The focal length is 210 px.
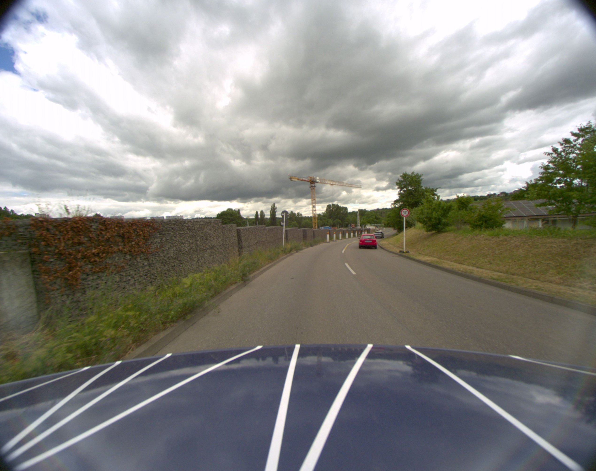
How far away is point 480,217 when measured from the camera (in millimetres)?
13105

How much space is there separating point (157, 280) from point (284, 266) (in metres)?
6.40

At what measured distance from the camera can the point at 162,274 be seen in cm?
523

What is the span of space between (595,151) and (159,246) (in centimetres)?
1454

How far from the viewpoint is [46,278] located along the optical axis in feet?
9.79

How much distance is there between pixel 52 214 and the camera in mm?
3411

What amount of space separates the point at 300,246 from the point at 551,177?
599 inches

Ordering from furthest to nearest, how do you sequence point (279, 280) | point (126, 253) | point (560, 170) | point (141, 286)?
1. point (560, 170)
2. point (279, 280)
3. point (141, 286)
4. point (126, 253)

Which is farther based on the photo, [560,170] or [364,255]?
[364,255]

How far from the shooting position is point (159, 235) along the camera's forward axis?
207 inches

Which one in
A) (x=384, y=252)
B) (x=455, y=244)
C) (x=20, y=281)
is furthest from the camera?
(x=384, y=252)

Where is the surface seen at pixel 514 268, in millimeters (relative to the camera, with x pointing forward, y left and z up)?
(7539, -7646, -1156)

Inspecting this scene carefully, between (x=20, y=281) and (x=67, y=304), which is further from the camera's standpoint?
(x=67, y=304)

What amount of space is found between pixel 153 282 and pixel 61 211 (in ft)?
6.86

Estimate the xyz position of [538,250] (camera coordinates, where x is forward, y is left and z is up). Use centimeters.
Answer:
(770, -867, -55)

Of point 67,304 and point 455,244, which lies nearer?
point 67,304

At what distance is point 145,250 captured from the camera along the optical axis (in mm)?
4786

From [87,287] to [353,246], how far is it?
868 inches

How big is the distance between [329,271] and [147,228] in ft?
21.8

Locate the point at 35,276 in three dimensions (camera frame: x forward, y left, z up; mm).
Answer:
(2898, 3553, -555)

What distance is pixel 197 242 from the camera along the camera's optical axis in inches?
272

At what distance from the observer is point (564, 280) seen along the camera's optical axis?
5.86 m

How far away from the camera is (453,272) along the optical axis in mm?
8003
